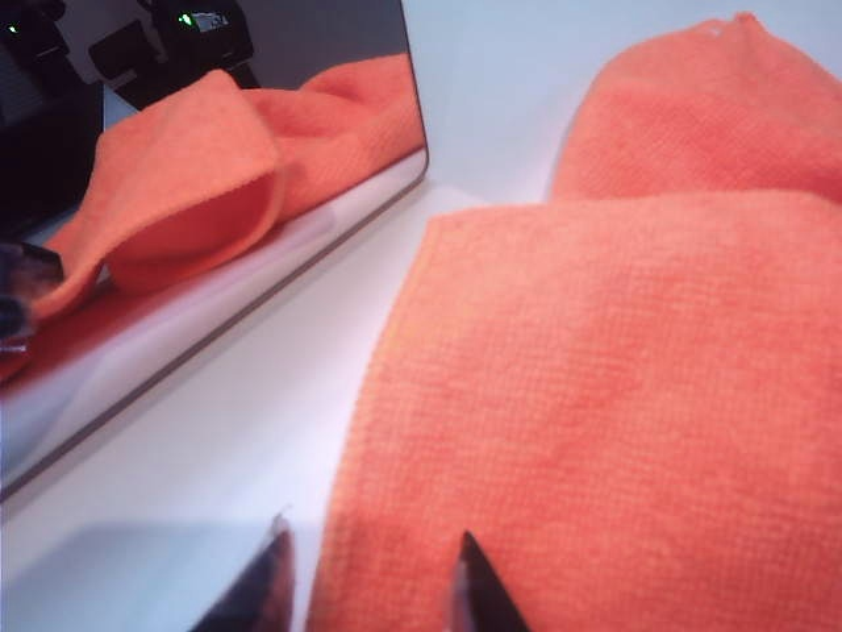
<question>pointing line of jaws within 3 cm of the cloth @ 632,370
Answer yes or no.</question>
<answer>no</answer>
